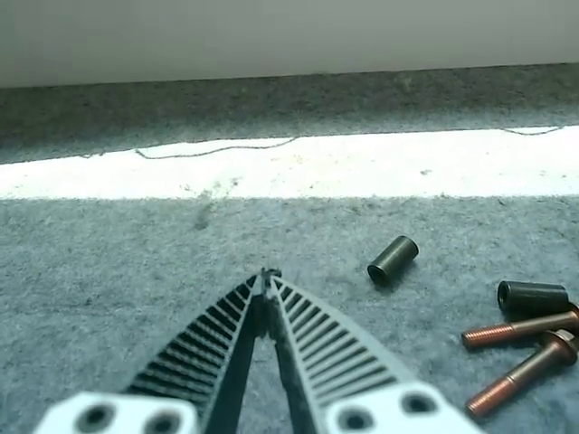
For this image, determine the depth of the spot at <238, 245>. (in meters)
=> Around 0.298 metres
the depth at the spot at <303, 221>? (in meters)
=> Around 0.311 metres
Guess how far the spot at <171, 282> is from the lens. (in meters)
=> Around 0.279 metres
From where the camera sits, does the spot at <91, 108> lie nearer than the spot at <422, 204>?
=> No
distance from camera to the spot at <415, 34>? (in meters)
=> Around 0.438 metres
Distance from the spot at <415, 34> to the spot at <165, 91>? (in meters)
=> Around 0.279 metres
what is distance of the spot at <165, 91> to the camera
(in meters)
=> Around 0.454 metres
